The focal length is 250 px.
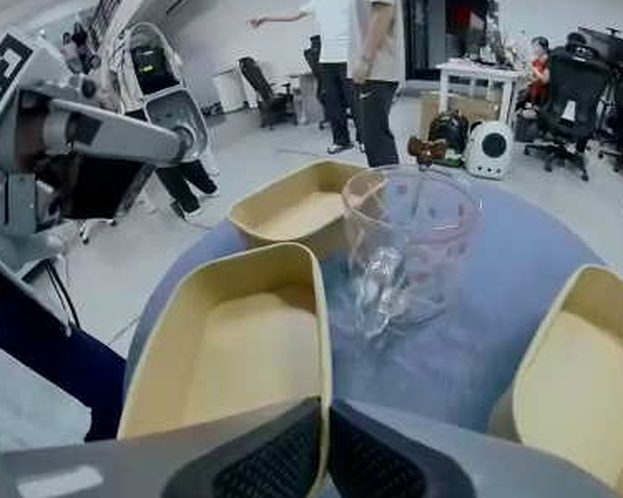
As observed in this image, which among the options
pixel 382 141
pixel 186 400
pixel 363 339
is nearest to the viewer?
pixel 186 400

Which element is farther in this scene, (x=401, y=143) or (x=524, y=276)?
(x=401, y=143)

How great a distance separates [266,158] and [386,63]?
1.73 meters

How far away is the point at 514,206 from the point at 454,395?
28.7 cm

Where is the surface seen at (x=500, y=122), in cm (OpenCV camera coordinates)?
(139.0, -99.3, 152.9)

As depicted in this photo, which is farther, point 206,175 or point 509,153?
point 206,175

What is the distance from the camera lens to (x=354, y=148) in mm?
2429

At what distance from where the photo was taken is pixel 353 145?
8.212 ft

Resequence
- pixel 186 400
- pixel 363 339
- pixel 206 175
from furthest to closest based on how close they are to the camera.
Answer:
pixel 206 175 > pixel 363 339 > pixel 186 400

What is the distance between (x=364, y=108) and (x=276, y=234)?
124.2 centimetres

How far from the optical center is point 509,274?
0.661 ft

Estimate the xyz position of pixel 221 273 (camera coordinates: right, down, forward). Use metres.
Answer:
(-0.067, 0.017, 0.183)

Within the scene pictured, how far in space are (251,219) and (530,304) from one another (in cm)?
29.2

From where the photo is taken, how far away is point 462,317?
0.18 meters

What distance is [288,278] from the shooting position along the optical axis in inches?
7.27

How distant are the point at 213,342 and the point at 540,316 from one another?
265 millimetres

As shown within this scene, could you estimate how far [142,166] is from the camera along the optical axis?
16.8 centimetres

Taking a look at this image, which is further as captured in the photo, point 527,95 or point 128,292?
point 527,95

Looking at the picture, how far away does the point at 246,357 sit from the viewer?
0.15 m

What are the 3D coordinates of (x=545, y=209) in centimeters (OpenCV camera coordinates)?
(152.0, -30.0, 127.9)

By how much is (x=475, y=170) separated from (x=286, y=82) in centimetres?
315.8

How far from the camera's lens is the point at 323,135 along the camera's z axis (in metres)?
2.93

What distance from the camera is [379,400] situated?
0.14 metres
